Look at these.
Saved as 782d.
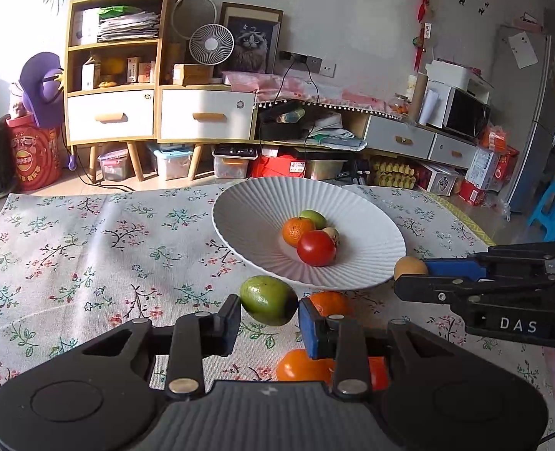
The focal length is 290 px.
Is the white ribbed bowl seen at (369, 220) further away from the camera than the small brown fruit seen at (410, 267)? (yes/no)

Yes

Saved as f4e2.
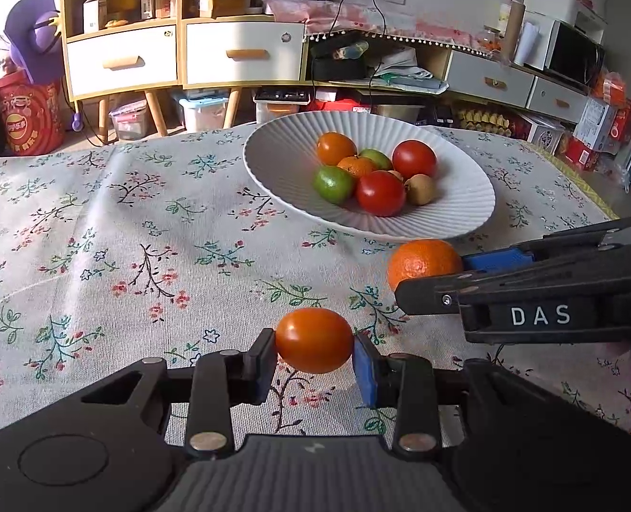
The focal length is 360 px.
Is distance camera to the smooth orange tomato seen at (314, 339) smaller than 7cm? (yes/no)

No

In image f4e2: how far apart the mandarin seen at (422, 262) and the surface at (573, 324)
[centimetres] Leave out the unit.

10

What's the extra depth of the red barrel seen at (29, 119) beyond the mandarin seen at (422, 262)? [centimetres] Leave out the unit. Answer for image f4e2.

67

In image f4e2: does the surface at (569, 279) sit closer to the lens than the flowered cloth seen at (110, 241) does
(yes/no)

Yes

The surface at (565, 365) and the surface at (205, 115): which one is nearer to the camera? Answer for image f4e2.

surface at (565, 365)

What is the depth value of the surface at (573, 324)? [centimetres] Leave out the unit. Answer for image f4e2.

8

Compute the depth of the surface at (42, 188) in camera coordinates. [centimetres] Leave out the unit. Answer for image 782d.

93

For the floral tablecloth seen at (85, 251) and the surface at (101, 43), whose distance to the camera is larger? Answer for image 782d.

surface at (101, 43)

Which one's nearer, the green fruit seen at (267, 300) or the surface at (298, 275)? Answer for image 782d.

green fruit seen at (267, 300)

